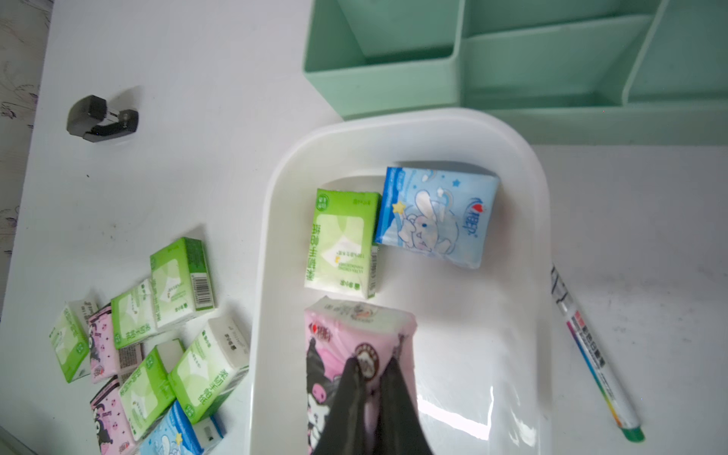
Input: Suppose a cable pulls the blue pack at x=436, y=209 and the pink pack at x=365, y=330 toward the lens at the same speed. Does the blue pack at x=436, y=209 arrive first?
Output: no
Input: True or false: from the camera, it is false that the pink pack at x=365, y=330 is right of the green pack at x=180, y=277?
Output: false
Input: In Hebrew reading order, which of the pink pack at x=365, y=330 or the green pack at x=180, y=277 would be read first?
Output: the pink pack
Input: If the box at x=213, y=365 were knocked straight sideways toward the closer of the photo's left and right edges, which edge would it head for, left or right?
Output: left
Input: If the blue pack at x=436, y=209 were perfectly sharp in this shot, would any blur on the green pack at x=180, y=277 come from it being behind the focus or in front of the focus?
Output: behind the focus
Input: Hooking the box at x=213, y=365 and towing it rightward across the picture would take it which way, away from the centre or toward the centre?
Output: toward the centre
